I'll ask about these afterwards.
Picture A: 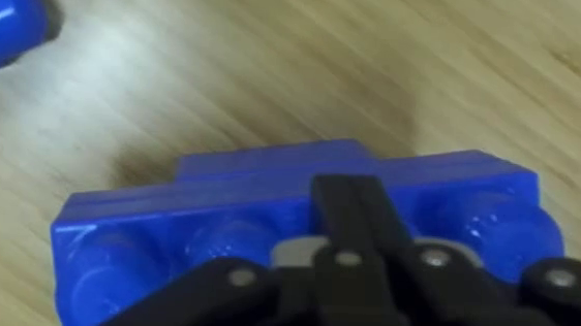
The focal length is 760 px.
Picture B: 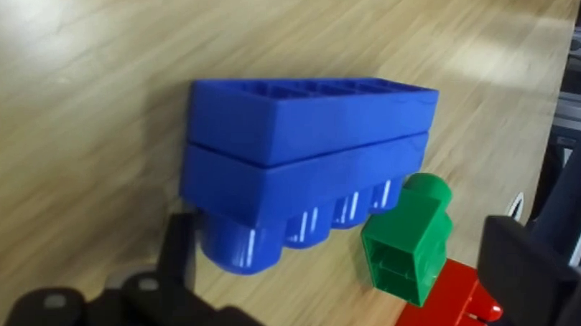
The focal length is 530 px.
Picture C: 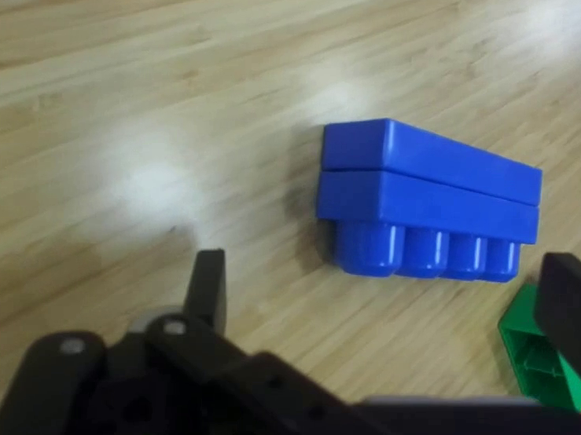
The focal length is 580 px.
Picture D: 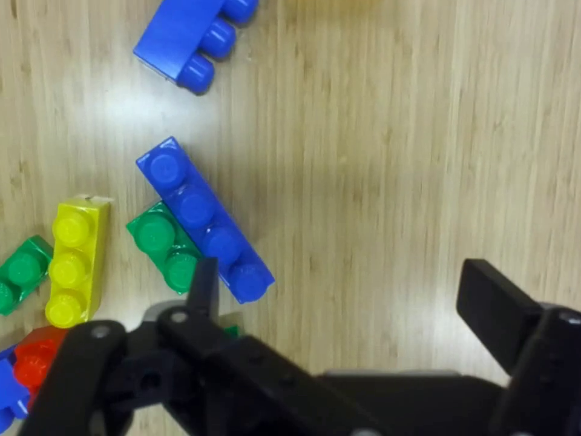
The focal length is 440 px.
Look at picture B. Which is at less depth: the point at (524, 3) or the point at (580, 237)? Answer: the point at (524, 3)
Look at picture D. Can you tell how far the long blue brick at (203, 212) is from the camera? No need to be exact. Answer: around 0.28 metres
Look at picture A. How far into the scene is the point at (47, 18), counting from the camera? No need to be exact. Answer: around 0.23 metres
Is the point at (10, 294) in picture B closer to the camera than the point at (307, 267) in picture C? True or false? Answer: true
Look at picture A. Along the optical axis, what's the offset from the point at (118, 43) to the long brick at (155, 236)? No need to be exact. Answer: around -0.08 metres
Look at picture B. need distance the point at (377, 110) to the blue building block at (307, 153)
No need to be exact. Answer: around 0.04 metres
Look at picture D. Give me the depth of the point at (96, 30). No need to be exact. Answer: around 0.34 metres
